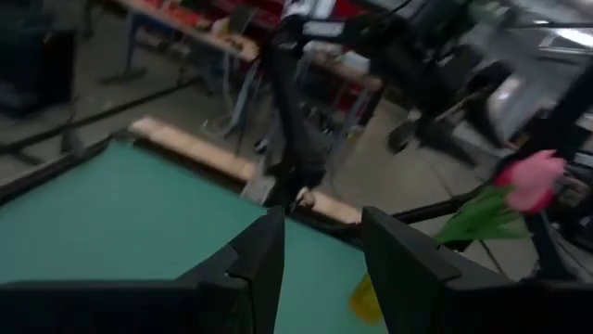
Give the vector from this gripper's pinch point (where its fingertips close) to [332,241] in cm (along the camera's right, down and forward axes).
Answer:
(6.0, 13.1, 51.9)

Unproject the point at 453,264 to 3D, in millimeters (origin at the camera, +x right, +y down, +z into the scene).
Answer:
(33, 20, 64)

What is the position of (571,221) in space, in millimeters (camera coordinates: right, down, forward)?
(3798, 715, 4135)

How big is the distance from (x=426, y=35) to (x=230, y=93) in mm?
3244

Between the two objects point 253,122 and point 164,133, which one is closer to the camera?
point 164,133

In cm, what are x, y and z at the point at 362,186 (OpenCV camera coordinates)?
(66.4, 17.6, 311.3)

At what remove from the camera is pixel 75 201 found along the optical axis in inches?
18.19

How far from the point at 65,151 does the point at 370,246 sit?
629 millimetres

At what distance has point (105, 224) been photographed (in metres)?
0.45

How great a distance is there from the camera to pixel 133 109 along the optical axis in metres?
2.55

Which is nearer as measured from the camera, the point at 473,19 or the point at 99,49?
the point at 473,19

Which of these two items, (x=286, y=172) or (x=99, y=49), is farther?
(x=99, y=49)

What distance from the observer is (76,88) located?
8.083 feet

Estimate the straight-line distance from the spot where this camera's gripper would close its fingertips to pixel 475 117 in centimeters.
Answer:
37.1

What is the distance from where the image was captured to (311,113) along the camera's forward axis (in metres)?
3.38

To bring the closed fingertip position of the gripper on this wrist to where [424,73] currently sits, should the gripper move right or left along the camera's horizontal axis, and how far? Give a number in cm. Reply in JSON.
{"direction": "right", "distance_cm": 15.9}

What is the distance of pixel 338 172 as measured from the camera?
3.17 m

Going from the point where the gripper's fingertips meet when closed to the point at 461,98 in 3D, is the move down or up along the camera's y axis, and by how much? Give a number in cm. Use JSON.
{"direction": "up", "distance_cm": 11.1}

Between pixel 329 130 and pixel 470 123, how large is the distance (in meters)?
3.14

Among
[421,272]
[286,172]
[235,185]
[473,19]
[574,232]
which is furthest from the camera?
[574,232]

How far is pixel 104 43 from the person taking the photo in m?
3.52

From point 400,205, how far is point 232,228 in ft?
9.20

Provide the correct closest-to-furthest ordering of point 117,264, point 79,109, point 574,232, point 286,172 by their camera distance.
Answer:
point 117,264 < point 286,172 < point 79,109 < point 574,232

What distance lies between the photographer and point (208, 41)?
257.8 cm

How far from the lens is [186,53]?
13.916ft

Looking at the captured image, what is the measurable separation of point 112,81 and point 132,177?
2.85 meters

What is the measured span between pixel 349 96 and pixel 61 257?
11.149 ft
